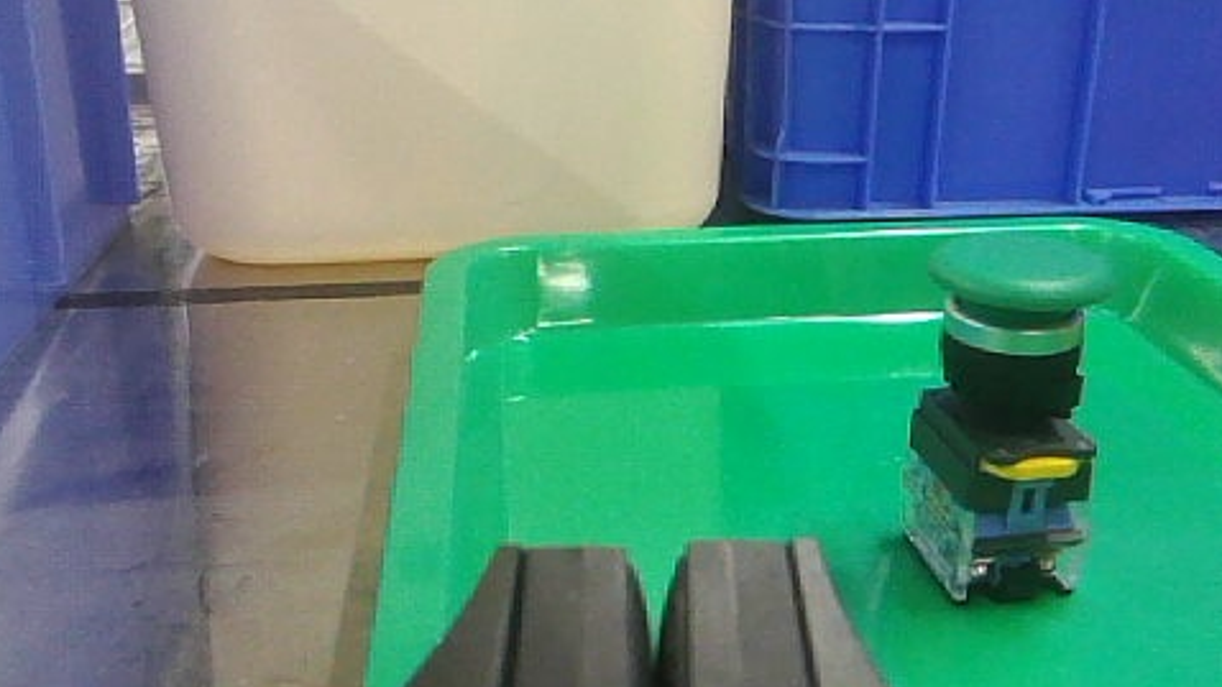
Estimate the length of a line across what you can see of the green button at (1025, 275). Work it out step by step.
Actual size ~ 3.5 cm
Endpoints: (939, 280), (1113, 271)
Apparent size = sqrt((1113 - 939)**2 + (280 - 271)**2) = 174 px
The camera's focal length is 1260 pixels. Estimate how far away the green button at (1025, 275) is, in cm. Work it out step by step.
Depth = focal length * actual size / apparent size = 1260 * 3.5 / 174 = 25.3 cm
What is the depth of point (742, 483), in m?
0.334
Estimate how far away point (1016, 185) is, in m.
0.544
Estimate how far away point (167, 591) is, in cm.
28.7
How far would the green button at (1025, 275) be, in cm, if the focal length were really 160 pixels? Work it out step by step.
Depth = focal length * actual size / apparent size = 160 * 3.5 / 174 = 3.2 cm
